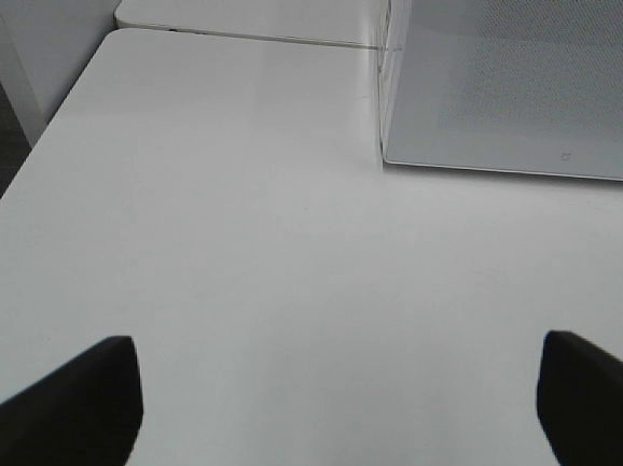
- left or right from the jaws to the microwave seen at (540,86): right
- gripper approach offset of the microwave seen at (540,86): 36 centimeters
